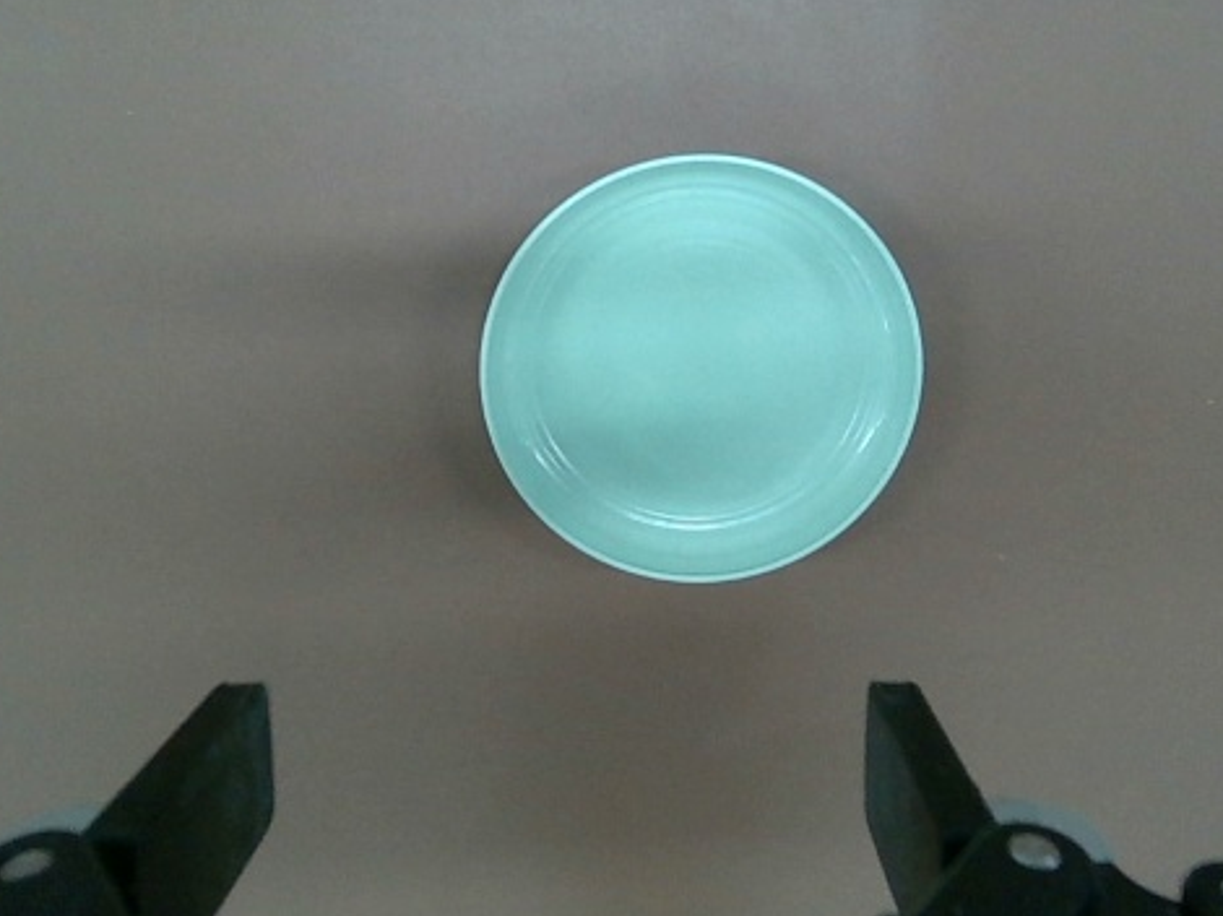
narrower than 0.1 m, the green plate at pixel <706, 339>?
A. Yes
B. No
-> B
